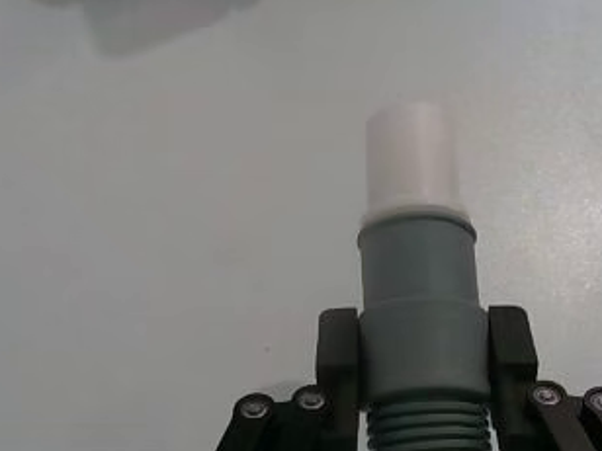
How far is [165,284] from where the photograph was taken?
23.4 cm

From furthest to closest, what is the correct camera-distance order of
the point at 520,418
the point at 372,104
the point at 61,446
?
the point at 372,104, the point at 61,446, the point at 520,418

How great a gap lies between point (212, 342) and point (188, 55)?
11.2cm

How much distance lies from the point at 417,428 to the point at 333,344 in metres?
0.025

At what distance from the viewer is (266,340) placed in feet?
0.746

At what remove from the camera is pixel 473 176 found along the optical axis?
0.267m

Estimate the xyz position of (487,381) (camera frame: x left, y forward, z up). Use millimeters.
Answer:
(-39, 157, -33)

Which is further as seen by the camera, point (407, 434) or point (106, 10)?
point (106, 10)

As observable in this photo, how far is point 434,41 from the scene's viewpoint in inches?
11.47

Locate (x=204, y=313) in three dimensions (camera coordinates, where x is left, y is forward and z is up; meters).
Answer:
(0.028, 0.230, -0.026)

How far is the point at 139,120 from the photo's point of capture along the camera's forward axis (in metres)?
0.267

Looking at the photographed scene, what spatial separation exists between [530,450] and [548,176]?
14.2cm

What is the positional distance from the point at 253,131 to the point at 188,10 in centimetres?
6.0

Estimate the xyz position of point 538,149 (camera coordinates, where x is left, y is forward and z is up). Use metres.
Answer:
(-0.086, 0.272, 0.028)

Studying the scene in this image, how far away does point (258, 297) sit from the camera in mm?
235

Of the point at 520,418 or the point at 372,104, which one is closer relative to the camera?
the point at 520,418

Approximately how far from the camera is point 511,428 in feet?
0.484

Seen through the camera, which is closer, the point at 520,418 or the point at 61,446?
the point at 520,418

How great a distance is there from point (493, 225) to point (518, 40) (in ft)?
0.265

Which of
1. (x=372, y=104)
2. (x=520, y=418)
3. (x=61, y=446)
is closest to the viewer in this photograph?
(x=520, y=418)

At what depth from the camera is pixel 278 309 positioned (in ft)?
0.765

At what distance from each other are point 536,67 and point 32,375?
203mm

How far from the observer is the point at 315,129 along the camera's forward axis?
10.67 inches
